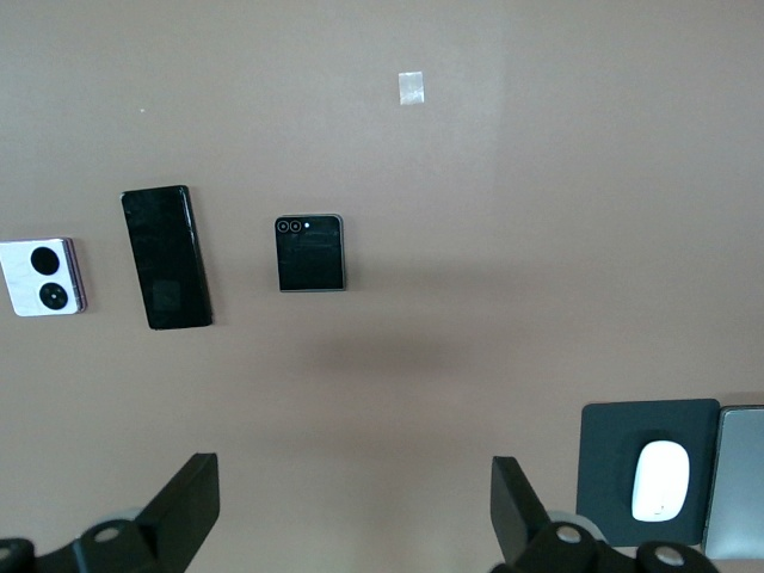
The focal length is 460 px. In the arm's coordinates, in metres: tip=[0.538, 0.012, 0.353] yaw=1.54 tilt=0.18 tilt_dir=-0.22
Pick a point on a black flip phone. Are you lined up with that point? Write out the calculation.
Black flip phone: at (158, 214)
Going straight down, the gripper lands at: (387, 261)
Offset right in the image ~ -0.246 m
Offset up in the image ~ 0.057 m
Image right, in the arm's axes = (cos(yaw), sin(yaw)) = (cos(1.54), sin(1.54)) = (0.031, 1.000)
Image up, in the arm's axes = (-sin(yaw), cos(yaw)) = (-1.000, 0.031)
Move = offset right * image right + offset up * image up = -0.246 * (0.031, 1.000) + 0.057 * (-1.000, 0.031) = (-0.065, -0.244) m
New position = tip + move = (0.538, 0.012) + (-0.065, -0.244) = (0.473, -0.232) m
Length of the move = sqrt((-0.065)**2 + (-0.244)**2) = 0.253 m
Lined up (within 0.02 m)? 0.253 >= 0.02, so no
